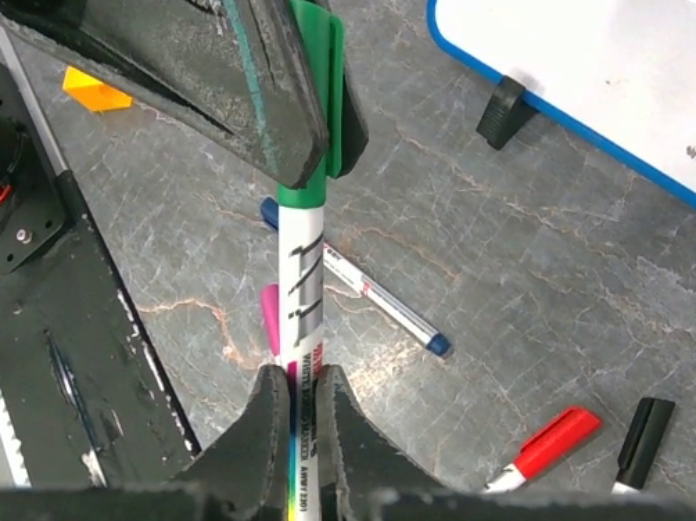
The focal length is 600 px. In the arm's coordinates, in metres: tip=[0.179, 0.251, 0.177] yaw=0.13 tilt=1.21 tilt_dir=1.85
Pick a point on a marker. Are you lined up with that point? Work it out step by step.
Marker: at (652, 413)
Where the gripper would land if lowered vertically: (437, 435)
Offset right in the picture: about 0.094 m
Offset up in the picture: about 0.005 m
Picture right, in the arm's axes = (cos(yaw), sin(yaw)) = (cos(0.13), sin(0.13)) = (0.992, 0.130)
Picture up, in the arm's axes = (-sin(yaw), cos(yaw)) = (-0.130, 0.992)
Move = offset right * picture right + offset up * picture up = 0.094 * (0.992, 0.130) + 0.005 * (-0.130, 0.992) = (0.093, 0.017) m
Target = tip + move = (0.179, 0.251) + (0.093, 0.017) = (0.272, 0.268) m
Length of the move = sqrt(0.093^2 + 0.017^2) = 0.095 m
Lined up (within 0.02 m)? 0.095 >= 0.02, so no
